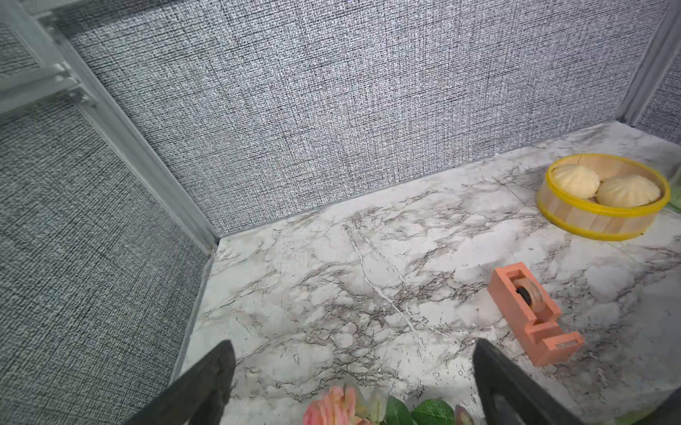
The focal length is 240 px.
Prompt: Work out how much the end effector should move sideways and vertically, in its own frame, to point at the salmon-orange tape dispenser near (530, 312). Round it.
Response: Right 23 cm / down 15 cm.

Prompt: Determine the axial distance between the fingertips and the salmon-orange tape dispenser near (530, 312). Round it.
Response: Around 16 cm.

